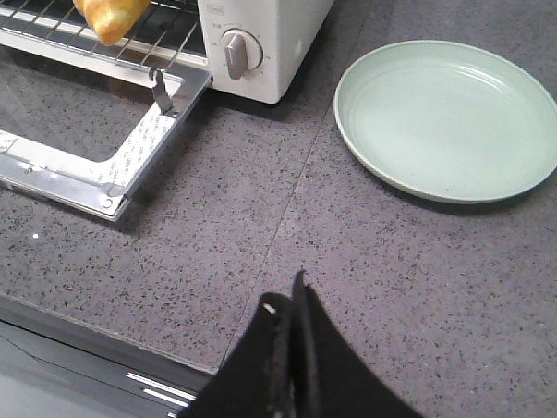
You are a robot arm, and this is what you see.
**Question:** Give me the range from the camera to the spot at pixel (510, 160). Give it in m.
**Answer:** The spot at pixel (510, 160) has a depth from the camera of 0.382 metres.

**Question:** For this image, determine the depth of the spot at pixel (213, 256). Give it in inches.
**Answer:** From where the picture was taken, the spot at pixel (213, 256) is about 13.4 inches away.

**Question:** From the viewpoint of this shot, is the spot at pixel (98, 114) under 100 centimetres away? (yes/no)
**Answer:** yes

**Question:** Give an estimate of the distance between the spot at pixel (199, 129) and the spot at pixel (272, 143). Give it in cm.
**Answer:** The vector from the spot at pixel (199, 129) to the spot at pixel (272, 143) has a length of 6.9 centimetres.

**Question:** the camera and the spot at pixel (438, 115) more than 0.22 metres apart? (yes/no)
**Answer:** yes

